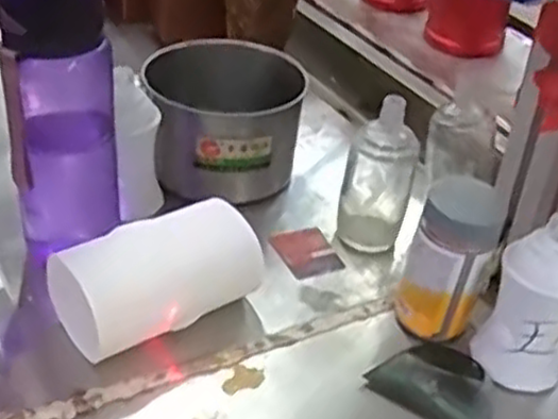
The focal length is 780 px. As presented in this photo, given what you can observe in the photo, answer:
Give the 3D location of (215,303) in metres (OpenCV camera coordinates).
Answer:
(-0.044, 0.064, 0.531)

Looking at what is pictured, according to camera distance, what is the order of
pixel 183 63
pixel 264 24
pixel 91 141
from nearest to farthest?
pixel 91 141 < pixel 183 63 < pixel 264 24

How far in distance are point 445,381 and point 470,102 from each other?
234 millimetres

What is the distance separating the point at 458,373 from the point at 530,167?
0.147 meters

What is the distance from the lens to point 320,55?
887 mm

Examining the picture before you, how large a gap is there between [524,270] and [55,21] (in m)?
0.325

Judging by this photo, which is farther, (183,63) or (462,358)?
(183,63)

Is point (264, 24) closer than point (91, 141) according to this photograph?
No

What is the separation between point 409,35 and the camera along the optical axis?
92.7 centimetres

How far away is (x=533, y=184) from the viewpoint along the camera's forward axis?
540mm

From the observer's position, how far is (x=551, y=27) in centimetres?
49.4

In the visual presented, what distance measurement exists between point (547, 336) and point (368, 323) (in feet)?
0.423

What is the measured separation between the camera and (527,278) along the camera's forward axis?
0.489 meters

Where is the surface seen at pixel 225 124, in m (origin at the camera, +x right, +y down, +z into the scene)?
(-0.043, -0.068, 0.624)

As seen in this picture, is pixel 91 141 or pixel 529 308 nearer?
pixel 529 308

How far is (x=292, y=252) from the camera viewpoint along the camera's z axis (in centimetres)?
61.1

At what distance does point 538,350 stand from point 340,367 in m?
0.143

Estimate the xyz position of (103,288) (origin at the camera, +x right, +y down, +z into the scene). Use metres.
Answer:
(-0.108, 0.049, 0.475)

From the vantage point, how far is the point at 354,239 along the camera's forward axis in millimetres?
636

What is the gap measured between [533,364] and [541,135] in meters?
0.150

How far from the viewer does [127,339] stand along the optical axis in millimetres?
496

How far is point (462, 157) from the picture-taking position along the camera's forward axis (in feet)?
2.011

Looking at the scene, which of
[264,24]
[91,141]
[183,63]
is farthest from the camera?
[264,24]
